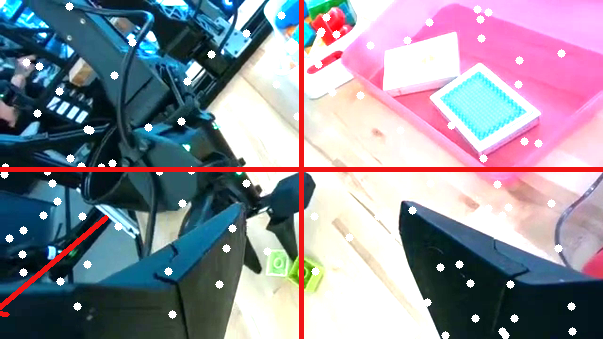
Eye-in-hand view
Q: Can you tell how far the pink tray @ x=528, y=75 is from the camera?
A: Approximately 33.7 cm.
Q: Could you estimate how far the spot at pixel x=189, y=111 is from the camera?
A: Around 31.5 cm.
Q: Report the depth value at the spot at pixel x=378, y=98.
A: Maybe 43.1 cm.
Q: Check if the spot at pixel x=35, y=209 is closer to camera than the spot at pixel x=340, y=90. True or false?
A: False.
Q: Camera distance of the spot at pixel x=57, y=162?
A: I'd estimate 57.7 cm.
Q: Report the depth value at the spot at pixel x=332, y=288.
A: About 36.6 cm.
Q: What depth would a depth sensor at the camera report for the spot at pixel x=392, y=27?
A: It's about 41.7 cm away.
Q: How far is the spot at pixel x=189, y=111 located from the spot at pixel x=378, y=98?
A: Estimated: 25.5 cm.
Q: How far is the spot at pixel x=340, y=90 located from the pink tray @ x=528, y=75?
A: It comes to 23.7 cm.
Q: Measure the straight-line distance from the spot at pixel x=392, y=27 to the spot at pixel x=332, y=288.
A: Roughly 35.0 cm.
